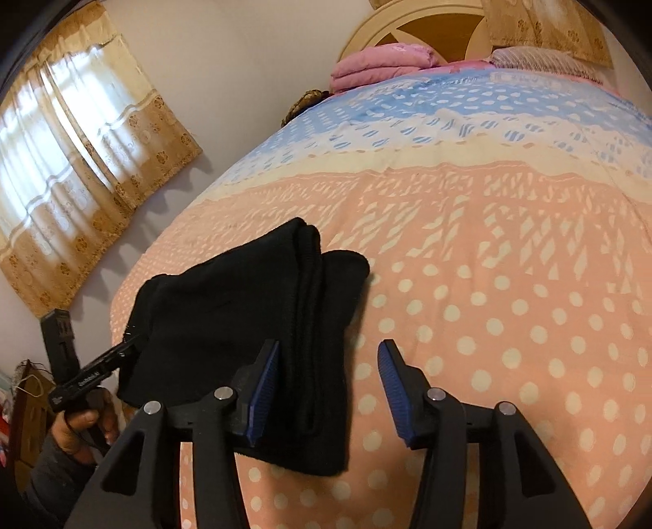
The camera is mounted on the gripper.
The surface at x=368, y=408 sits 0.103 m from the camera.
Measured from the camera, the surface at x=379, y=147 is 0.319 m away.
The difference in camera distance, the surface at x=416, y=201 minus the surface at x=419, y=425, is 0.139 m.
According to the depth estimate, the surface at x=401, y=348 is 0.116 m from the camera.
